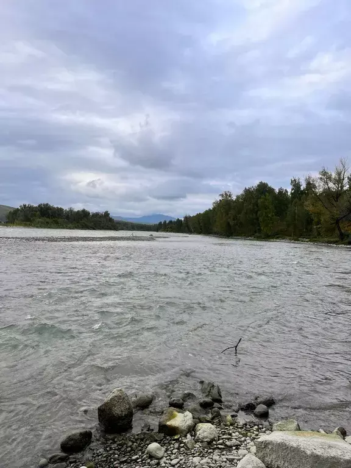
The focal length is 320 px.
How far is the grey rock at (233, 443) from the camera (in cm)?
566.4
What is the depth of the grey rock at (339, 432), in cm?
611.3
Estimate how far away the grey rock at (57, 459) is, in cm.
539.1
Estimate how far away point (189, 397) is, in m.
7.613
